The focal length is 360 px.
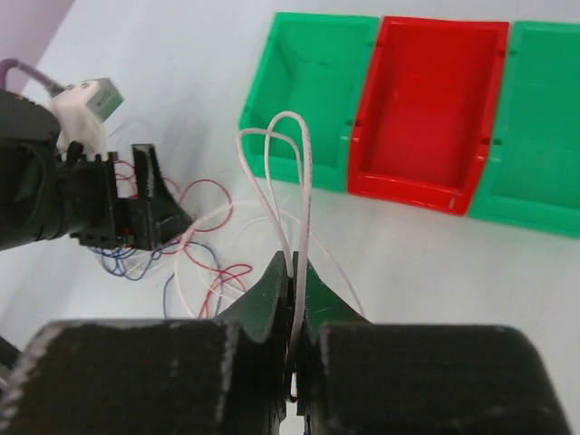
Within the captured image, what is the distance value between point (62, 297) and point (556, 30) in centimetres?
63.5

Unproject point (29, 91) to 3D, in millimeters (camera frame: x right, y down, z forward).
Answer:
(-445, -212, 610)

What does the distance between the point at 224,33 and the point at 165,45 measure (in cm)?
9.9

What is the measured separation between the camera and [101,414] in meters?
0.029

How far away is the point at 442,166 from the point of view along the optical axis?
38.4 cm

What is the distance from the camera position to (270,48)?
0.394 m

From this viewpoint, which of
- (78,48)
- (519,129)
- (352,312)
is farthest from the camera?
(78,48)

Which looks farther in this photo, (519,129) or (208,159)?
(208,159)

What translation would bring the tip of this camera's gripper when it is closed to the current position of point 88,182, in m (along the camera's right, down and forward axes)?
(-0.176, -0.045, 0.164)

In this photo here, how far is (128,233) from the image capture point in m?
0.347

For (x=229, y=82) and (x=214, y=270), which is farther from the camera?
(x=229, y=82)

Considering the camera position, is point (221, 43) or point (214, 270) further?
point (221, 43)

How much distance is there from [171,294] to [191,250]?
2.35 inches

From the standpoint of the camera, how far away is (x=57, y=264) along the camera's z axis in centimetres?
49.6

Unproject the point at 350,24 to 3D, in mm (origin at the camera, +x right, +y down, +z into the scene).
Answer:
(66, -202, 373)

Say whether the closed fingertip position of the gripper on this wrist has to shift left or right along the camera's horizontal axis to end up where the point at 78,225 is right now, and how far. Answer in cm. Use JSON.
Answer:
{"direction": "left", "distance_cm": 18.2}

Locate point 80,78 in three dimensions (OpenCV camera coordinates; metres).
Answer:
(-0.342, -0.224, 0.582)

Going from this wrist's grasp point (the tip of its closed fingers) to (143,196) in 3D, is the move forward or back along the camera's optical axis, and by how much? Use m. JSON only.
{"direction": "forward", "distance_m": 0.190}

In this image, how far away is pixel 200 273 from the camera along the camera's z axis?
43.6 centimetres

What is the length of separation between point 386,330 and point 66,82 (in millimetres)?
709

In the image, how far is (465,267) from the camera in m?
0.357

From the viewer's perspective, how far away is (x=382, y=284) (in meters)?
0.376

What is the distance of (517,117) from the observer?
1.218 feet

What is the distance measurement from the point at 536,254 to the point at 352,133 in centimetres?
21.8

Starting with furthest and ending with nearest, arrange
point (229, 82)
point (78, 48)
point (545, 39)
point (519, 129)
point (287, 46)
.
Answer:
1. point (78, 48)
2. point (229, 82)
3. point (287, 46)
4. point (519, 129)
5. point (545, 39)

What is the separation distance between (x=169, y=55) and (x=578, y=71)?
1.700ft

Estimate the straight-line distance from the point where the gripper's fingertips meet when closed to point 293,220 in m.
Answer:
0.272
